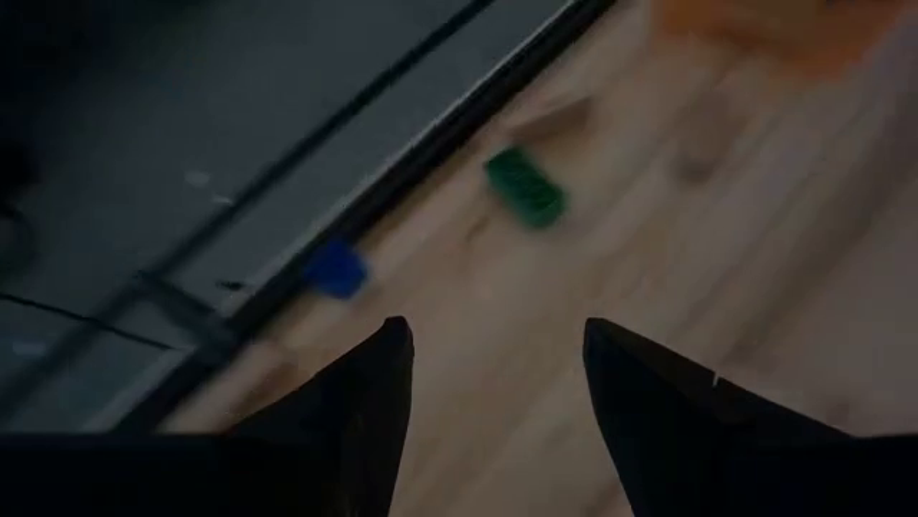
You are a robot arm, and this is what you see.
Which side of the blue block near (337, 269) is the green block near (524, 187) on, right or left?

right

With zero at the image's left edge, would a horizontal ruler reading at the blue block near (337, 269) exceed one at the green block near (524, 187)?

no

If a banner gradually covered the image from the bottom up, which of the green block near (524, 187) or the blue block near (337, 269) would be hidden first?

the blue block

